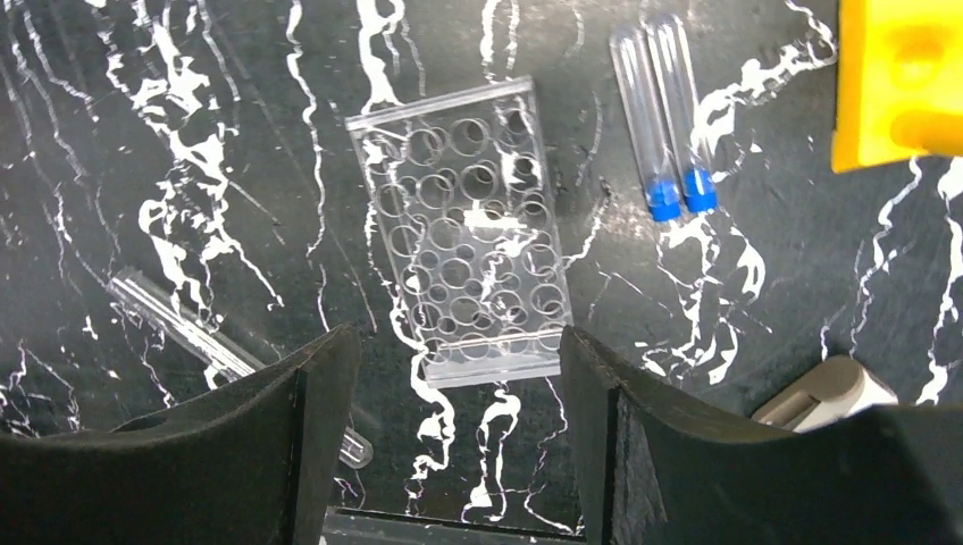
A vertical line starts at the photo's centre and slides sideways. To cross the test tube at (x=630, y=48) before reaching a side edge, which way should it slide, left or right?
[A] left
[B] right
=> B
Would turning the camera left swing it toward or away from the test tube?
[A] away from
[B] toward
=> A
